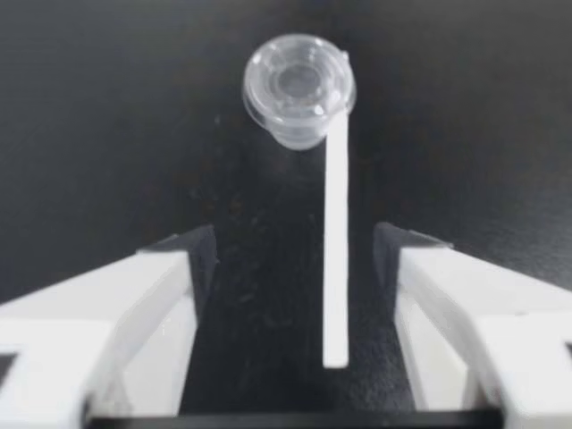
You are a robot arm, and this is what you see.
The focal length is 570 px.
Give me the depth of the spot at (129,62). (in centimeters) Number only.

24.9

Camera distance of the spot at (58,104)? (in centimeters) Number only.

24.2

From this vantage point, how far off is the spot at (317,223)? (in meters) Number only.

0.219

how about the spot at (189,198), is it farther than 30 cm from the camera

No.

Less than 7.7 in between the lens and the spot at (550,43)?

No.

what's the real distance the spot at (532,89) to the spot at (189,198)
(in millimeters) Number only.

151

